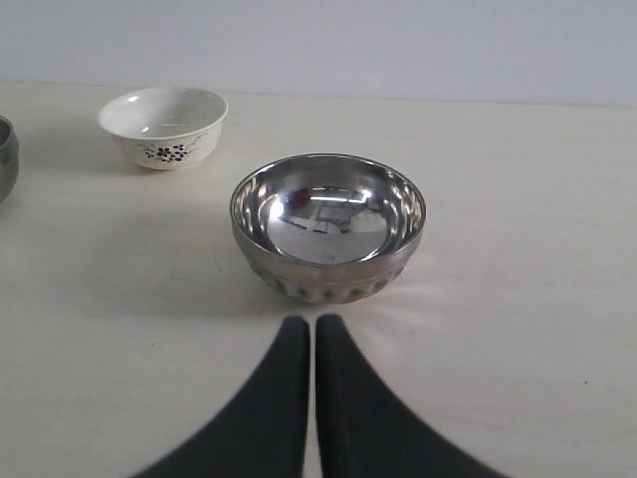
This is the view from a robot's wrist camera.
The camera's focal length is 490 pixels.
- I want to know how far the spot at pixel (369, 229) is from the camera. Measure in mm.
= 382
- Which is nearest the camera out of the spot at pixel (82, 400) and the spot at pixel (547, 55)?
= spot at pixel (82, 400)
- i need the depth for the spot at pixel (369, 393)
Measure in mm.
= 81
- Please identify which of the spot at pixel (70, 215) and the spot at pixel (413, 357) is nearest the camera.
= spot at pixel (413, 357)
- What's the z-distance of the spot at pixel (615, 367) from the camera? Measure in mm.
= 318
